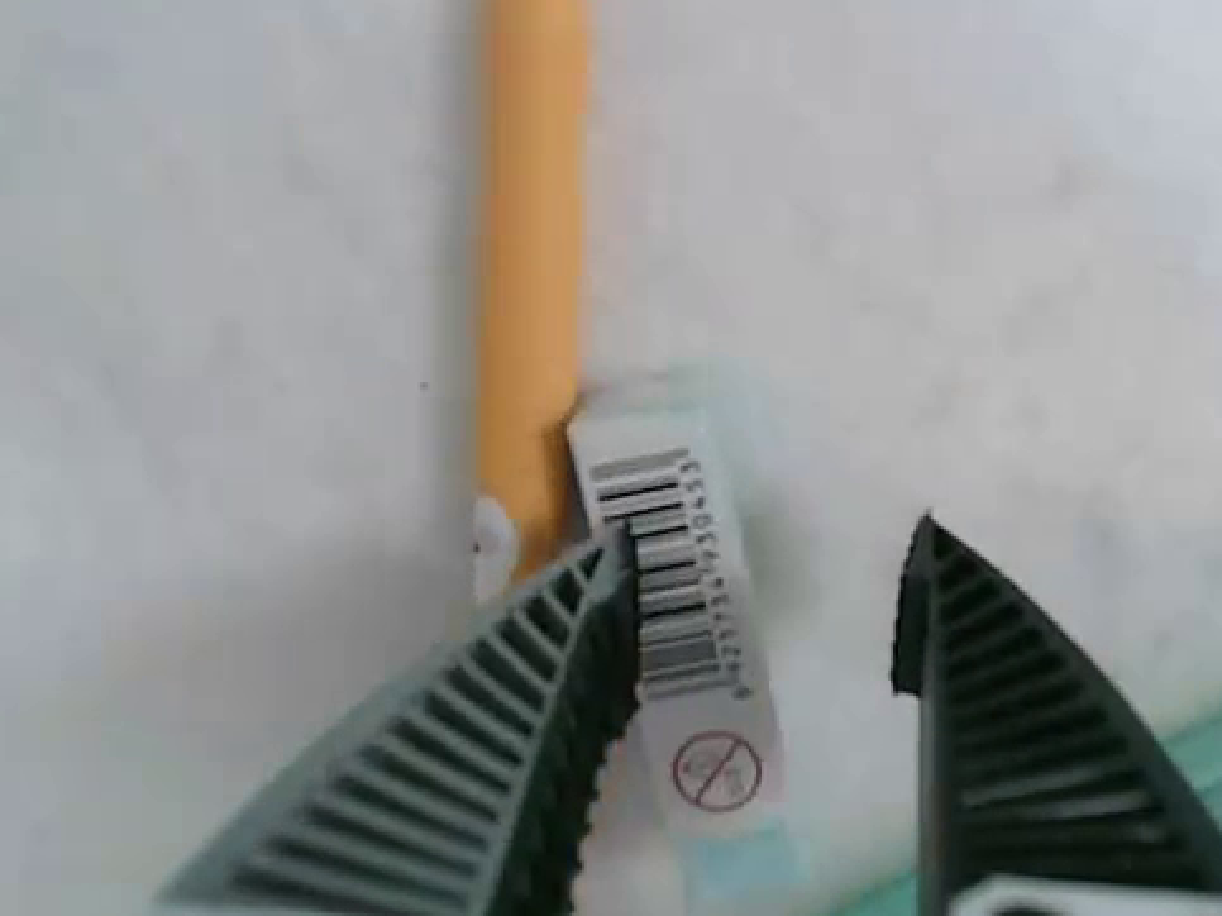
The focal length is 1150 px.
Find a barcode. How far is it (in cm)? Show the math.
Location: (638, 489)
Opposite edges: (637, 459), (689, 694)
Size in pixels = √((689 − 637)² + (694 − 459)²) = 241 px
Actual size ≈ 3.0 cm
Depth = focal length × actual size ÷ size in pixels = 1150 × 3.0 ÷ 241 = 14.3 cm
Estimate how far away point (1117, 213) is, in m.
0.141
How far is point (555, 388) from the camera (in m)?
0.137
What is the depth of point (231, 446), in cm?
14.3
